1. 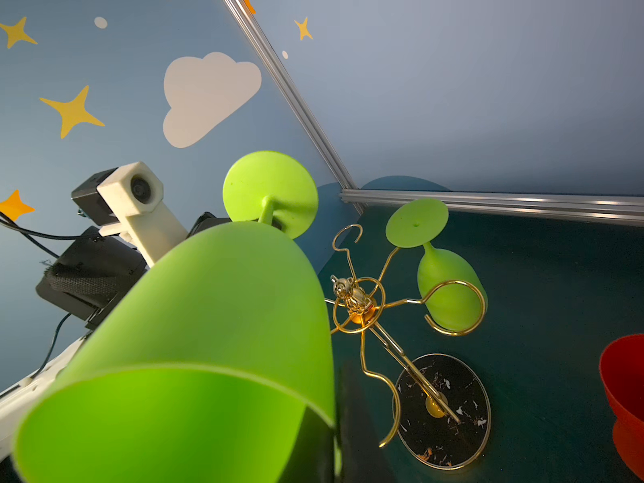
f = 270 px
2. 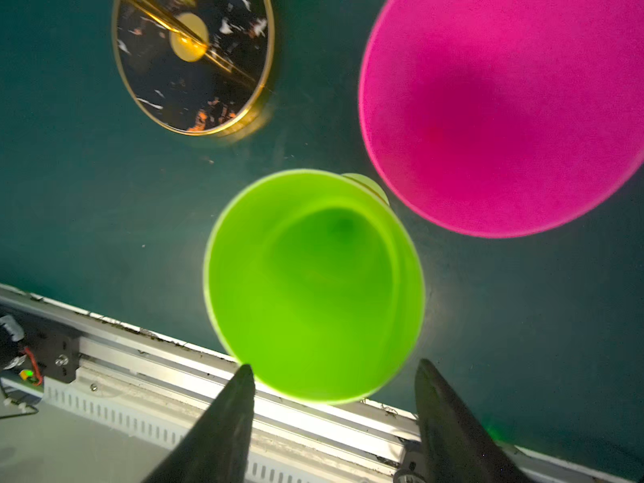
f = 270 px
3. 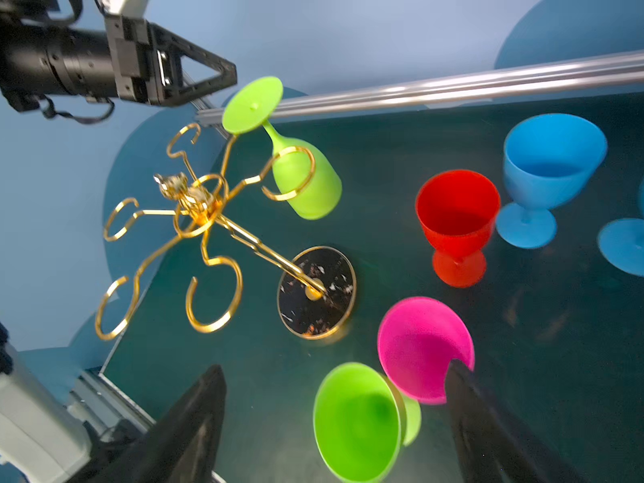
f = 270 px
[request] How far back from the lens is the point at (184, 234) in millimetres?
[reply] 262
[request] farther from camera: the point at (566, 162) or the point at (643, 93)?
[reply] point at (643, 93)
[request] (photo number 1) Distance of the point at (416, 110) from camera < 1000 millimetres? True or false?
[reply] True
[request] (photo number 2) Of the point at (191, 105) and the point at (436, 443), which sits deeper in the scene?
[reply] point at (191, 105)
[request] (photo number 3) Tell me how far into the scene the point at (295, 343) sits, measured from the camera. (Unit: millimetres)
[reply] 491
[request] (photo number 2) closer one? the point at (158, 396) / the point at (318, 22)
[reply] point at (318, 22)
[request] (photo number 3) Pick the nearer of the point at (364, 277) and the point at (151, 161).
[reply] point at (364, 277)
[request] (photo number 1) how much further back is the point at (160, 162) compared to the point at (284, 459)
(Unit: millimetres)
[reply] 554
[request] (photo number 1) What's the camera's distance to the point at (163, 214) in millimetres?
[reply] 246
